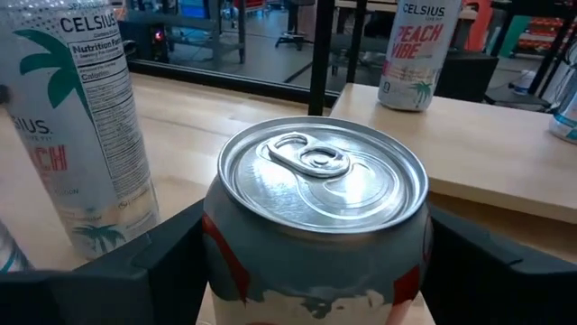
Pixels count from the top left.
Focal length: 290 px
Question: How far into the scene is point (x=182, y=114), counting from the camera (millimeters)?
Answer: about 388 millimeters

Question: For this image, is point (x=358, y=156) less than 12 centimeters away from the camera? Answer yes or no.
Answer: yes

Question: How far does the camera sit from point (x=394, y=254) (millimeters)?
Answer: about 65 millimeters

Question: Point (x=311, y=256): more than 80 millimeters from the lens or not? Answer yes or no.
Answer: no

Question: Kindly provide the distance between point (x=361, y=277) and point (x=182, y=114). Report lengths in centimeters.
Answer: about 37.1 centimeters

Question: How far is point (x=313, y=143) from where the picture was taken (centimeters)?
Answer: about 8.8 centimeters

